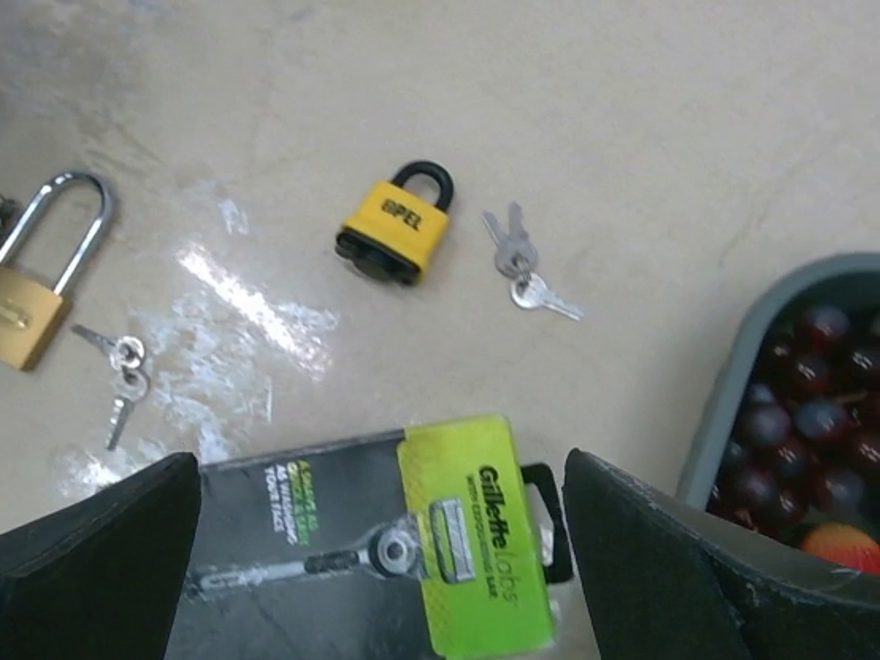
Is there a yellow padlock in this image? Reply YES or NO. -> YES.
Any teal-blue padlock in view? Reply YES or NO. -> NO.
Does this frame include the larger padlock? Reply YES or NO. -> YES.
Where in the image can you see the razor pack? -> column 357, row 564
